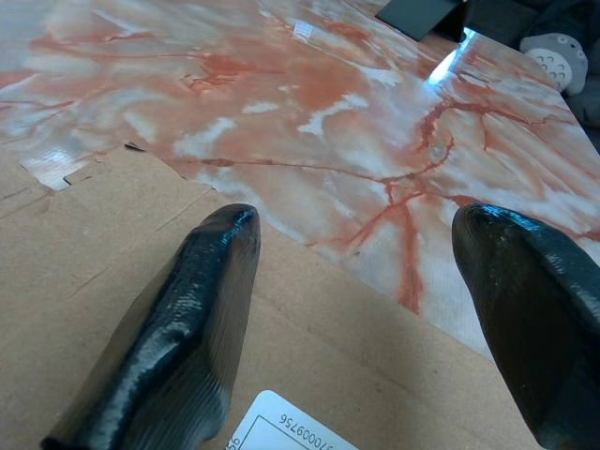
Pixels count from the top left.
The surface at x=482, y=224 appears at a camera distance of 3.3 in.
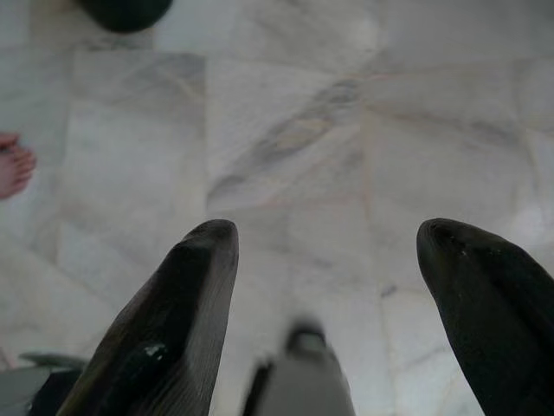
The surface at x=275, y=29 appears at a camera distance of 31.7 in.
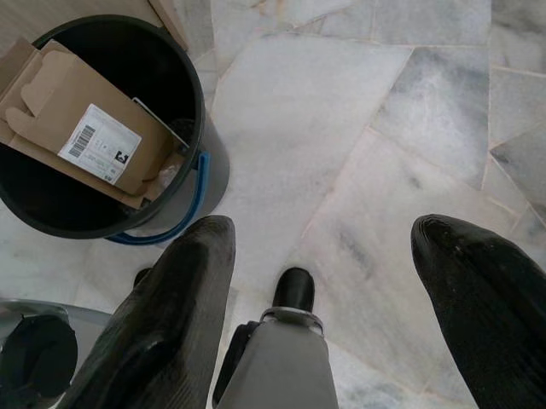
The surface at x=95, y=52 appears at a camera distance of 19.5 in.
